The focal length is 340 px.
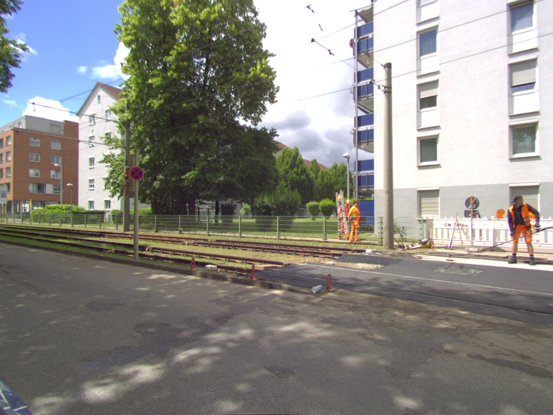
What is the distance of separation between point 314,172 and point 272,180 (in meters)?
46.3

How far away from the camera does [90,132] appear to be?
4473 cm

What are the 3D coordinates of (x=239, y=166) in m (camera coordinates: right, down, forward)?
(-2.49, -2.64, 23.02)

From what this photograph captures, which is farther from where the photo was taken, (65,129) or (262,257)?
(65,129)

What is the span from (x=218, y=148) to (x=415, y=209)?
12400mm

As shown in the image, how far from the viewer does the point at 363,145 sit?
72.2 feet

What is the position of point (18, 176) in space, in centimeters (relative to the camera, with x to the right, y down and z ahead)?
(-4622, -537, 6019)

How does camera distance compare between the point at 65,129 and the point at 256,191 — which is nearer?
the point at 256,191

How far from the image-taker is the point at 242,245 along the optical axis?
45.4 ft

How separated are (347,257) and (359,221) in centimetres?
398

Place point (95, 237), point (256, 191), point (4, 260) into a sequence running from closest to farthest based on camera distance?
1. point (4, 260)
2. point (95, 237)
3. point (256, 191)

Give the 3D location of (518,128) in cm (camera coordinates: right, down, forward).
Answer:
(1118, -354, 1630)

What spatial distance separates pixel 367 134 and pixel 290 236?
8253 mm

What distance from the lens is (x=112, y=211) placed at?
137ft

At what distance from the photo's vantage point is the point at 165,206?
30796 millimetres

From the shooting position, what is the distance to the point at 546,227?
28.9 feet

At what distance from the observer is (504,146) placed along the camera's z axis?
636 inches

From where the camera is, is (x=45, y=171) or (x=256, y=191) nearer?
(x=256, y=191)

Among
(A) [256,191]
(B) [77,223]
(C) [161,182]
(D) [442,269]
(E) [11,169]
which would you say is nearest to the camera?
(D) [442,269]

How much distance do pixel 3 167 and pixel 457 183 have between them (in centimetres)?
7550

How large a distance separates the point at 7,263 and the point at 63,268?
2.30 m

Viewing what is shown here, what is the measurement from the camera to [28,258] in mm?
10168

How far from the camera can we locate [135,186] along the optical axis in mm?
28465
